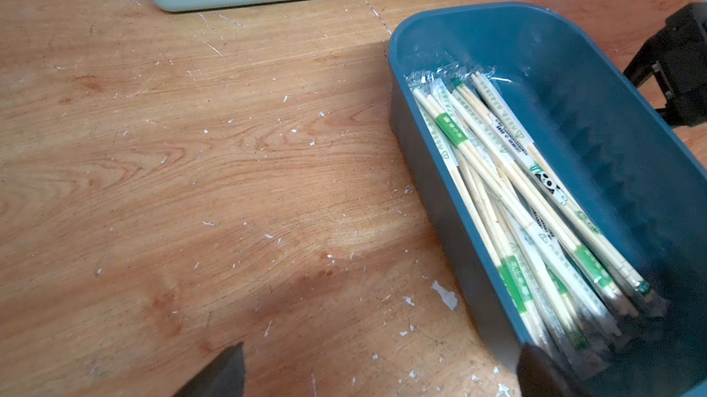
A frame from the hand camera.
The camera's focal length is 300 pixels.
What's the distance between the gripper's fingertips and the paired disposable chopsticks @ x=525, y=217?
0.156 meters.

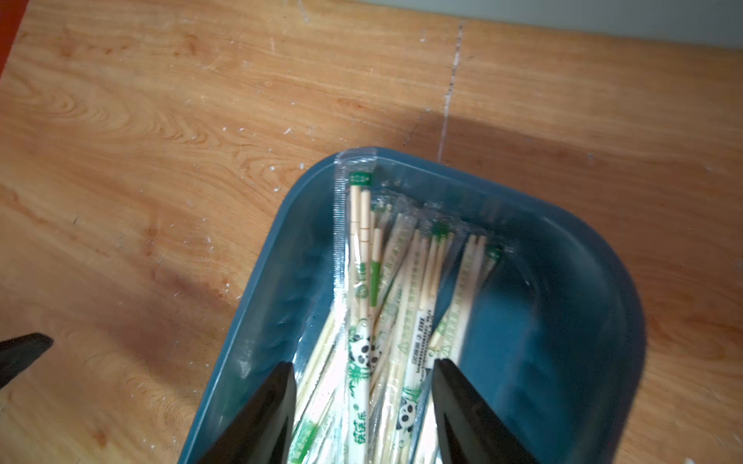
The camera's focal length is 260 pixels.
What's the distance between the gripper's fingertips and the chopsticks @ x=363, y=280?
0.068 meters.

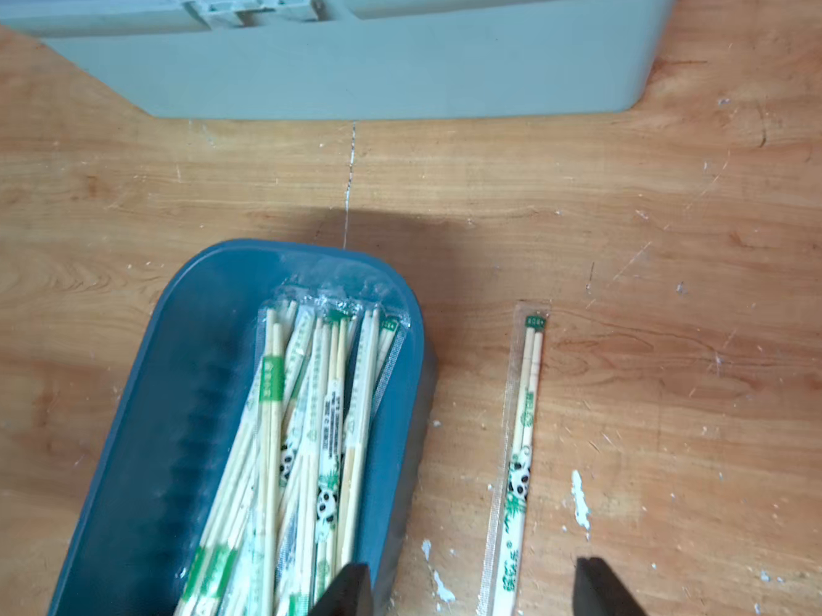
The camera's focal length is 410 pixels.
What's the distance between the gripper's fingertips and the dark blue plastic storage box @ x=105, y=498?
0.240 meters.

